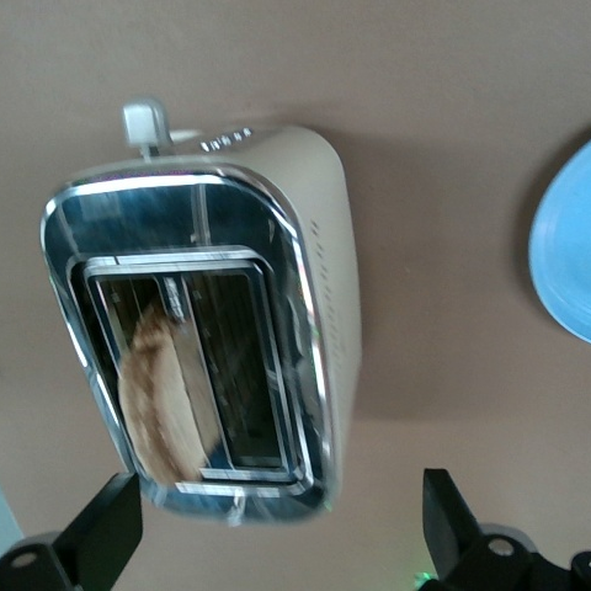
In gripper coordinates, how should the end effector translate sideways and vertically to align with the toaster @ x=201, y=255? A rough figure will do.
Go 5 cm left and 8 cm up.

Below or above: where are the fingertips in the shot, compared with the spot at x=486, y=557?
The fingertips appear above the spot at x=486, y=557 in the shot.

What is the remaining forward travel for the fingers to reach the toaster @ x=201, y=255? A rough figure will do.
About 9 cm.

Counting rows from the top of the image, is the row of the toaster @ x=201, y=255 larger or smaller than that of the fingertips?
The row number is smaller for the toaster @ x=201, y=255.

